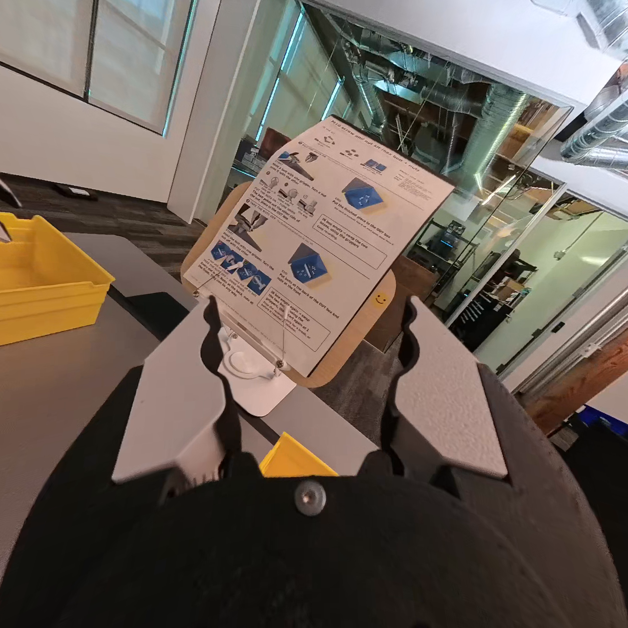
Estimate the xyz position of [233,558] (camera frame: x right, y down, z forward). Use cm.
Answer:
(-1.3, 4.0, 4.3)

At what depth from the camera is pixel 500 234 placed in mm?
4130

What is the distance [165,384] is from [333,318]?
0.34 m

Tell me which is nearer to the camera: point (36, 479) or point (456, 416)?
point (456, 416)

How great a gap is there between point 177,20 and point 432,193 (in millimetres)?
3474

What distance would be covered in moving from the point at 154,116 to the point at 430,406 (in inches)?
147.36

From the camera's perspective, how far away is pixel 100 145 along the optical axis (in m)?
2.42

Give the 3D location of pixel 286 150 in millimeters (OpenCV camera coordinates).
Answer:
(-50, -291, 468)

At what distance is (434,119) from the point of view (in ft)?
16.38

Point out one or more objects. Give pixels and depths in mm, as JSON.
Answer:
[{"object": "grey table", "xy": [68, 374], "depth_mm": 380}, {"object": "instruction sheet", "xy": [326, 244], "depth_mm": 424}, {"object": "yellow bin", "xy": [292, 455], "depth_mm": 352}]

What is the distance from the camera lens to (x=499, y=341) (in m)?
4.00

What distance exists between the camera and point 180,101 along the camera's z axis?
275.9cm

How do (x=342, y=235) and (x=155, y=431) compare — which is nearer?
(x=155, y=431)

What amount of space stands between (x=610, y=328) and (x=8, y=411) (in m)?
5.11

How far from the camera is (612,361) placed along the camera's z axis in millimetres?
2027

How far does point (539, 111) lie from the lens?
2800 mm

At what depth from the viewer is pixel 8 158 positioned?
2.01 meters

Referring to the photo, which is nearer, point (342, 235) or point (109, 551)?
point (109, 551)
